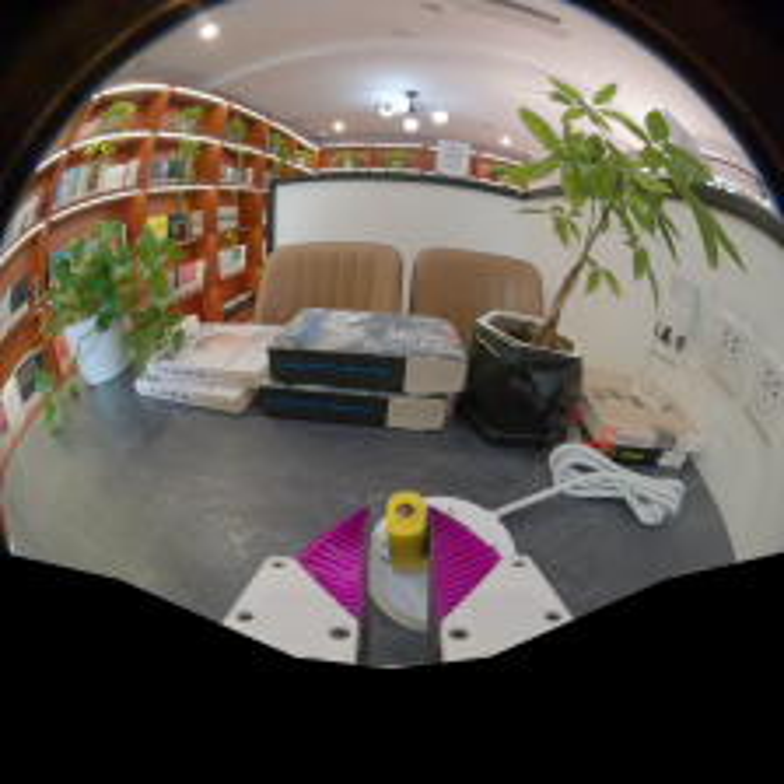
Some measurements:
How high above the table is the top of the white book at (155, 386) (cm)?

About 2.3 cm

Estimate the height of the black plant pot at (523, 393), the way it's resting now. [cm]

About 11.3 cm

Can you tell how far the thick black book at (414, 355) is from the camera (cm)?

About 29.5 cm

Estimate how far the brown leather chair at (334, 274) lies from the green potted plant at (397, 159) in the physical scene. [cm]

About 413.8 cm

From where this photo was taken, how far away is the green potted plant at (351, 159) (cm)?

About 356.3 cm

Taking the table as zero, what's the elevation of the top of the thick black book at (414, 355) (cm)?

About 8.5 cm

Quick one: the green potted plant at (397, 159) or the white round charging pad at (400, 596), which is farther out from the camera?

The green potted plant

